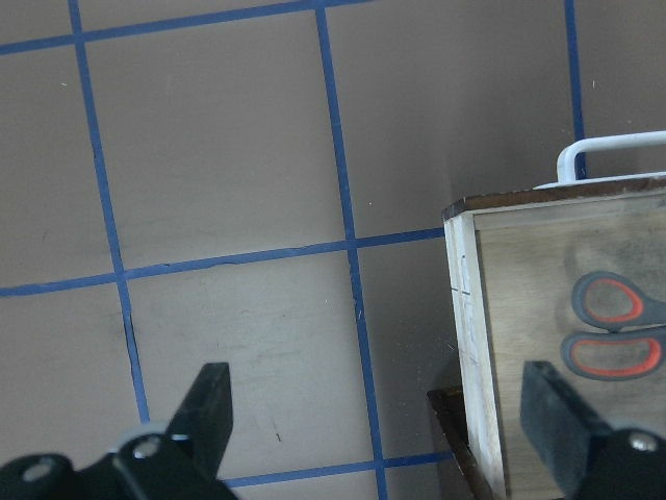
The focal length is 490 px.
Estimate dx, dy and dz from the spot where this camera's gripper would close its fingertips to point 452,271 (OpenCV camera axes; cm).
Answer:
(7.7, -2.1, 22.8)

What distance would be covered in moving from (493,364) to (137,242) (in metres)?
0.359

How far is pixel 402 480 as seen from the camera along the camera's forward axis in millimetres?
516

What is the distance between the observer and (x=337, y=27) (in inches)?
18.75

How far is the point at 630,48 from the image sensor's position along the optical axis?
0.478m

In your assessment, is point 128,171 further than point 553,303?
Yes

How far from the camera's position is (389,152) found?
0.487m

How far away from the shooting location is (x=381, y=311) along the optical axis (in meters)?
0.501

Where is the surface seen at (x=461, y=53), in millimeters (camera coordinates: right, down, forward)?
(118, -192, 479)

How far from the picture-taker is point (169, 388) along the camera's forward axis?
50.8 cm

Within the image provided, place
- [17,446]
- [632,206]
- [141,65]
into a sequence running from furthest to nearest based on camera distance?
[17,446] > [141,65] > [632,206]

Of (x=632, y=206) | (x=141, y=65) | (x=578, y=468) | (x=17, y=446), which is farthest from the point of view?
(x=17, y=446)

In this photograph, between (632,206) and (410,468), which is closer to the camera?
(632,206)

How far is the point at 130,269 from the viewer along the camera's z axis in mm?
497

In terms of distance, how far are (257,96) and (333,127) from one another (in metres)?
0.081

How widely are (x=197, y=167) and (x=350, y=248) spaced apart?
0.174m

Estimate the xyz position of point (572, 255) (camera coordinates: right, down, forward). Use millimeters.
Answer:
(183, 5, 385)

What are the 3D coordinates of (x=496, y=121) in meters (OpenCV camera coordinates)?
(0.155, -0.127, 0.484)

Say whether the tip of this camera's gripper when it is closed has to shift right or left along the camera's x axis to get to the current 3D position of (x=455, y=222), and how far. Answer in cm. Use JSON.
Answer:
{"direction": "right", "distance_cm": 7.2}

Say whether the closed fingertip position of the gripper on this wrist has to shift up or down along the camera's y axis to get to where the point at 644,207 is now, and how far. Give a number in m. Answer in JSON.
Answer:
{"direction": "up", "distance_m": 0.071}

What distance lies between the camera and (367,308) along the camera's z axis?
0.501 meters

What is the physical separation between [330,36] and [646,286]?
35.9 cm

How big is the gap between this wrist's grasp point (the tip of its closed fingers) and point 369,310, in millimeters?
343

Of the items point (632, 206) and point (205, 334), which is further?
point (205, 334)

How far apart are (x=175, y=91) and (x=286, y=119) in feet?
0.372

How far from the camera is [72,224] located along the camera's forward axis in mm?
493

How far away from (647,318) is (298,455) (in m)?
0.356
